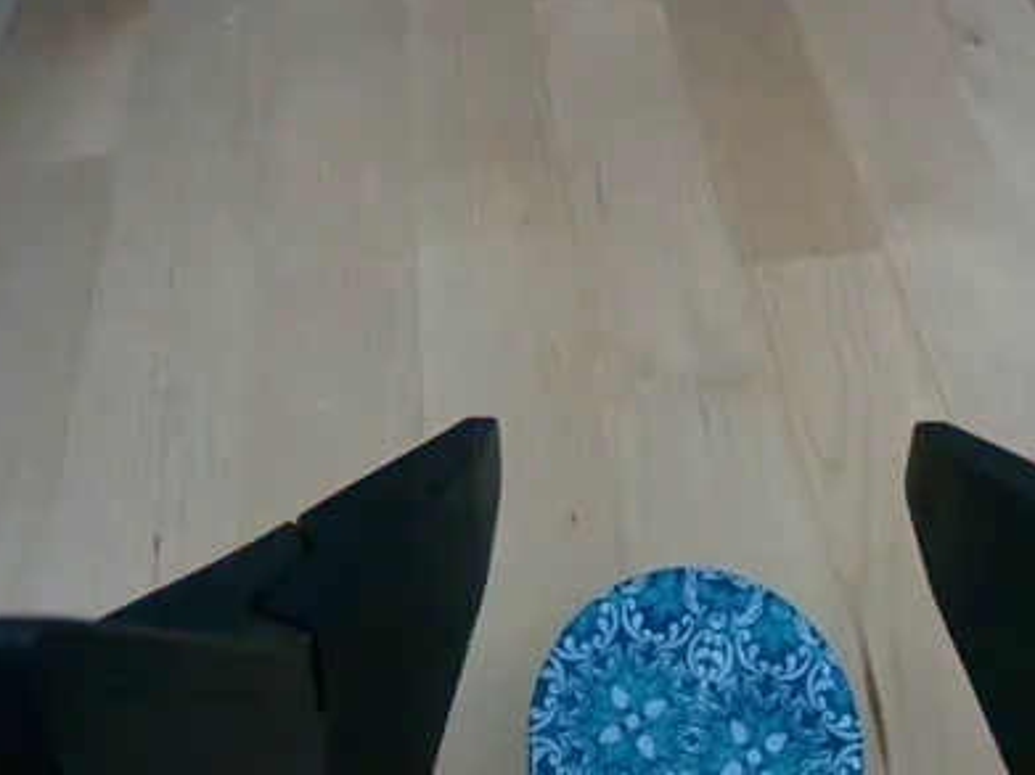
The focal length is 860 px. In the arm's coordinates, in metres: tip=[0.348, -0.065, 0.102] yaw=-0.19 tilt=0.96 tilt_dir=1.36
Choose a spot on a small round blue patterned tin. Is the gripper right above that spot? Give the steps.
Small round blue patterned tin: at (694, 686)
Spot straight below the gripper: (664, 614)
Error right in the picture ≈ 0.006 m
Error up in the picture ≈ -0.013 m
Picture right, in the arm's axes = (cos(yaw), sin(yaw)) = (cos(-0.19), sin(-0.19)) = (0.982, -0.189)
Picture up, in the arm's axes = (-sin(yaw), cos(yaw)) = (0.189, 0.982)
Move = error right × picture right + error up × picture up = 0.006 × (0.982, -0.189) + (-0.013) × (0.189, 0.982) = (0.003, -0.014) m
New position = tip + move = (0.348, -0.065) + (0.003, -0.014) = (0.351, -0.079) m
Length of the move = √(0.003² + (-0.014)²) = 0.014 m
Lined up (within 0.02 m)? 0.014 < 0.02, so yes
